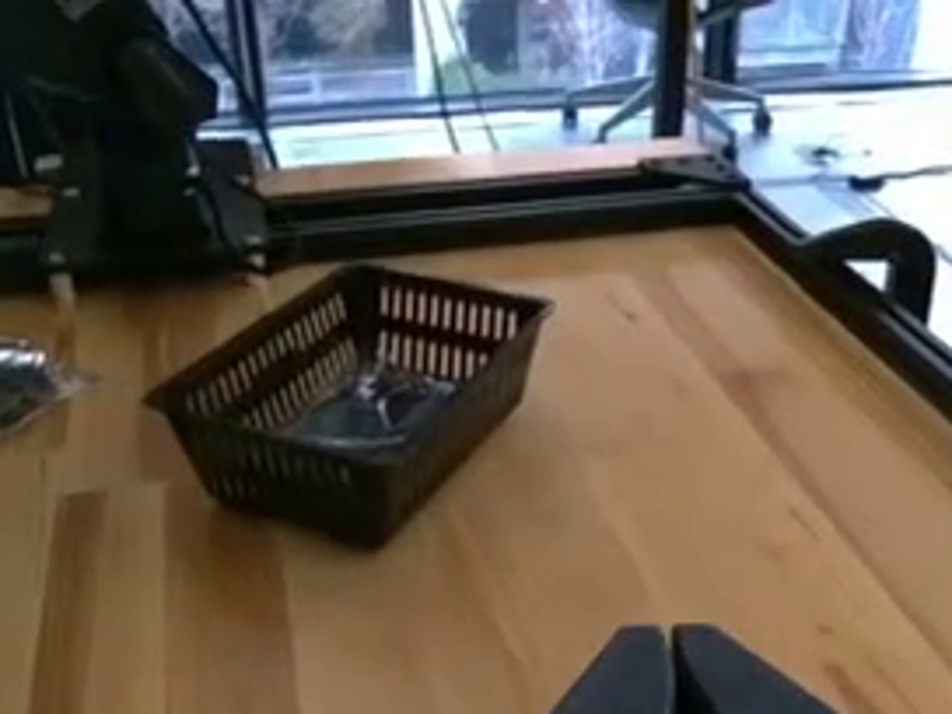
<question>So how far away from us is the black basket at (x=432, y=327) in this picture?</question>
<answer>Maybe 55.1 cm.</answer>
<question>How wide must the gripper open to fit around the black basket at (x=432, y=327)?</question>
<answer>Looks like 16.6 cm.</answer>
